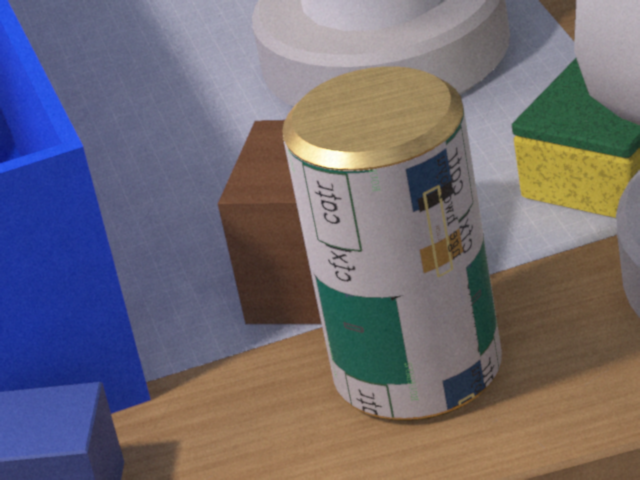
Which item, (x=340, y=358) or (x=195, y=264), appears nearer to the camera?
(x=340, y=358)

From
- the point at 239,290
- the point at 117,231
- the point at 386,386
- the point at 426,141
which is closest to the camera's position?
the point at 426,141

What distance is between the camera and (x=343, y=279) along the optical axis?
833 mm

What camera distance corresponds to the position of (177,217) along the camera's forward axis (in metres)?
1.012

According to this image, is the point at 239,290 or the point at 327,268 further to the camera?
the point at 239,290

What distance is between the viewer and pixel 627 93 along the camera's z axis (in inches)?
33.47

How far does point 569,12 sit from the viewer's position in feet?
3.621

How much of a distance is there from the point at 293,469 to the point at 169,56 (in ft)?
1.101

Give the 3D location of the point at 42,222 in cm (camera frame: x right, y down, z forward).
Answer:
(-10.3, -0.7, 84.9)

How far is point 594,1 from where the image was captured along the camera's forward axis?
842mm

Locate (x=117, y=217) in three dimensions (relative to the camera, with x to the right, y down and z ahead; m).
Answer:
(-0.090, -0.010, 1.020)

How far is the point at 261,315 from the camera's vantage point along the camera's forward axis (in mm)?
931

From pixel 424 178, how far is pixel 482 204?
17.7cm

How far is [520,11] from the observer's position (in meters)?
1.112

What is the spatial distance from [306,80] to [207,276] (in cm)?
12.6

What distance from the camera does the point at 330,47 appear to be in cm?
104.2

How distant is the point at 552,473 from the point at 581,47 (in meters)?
0.159
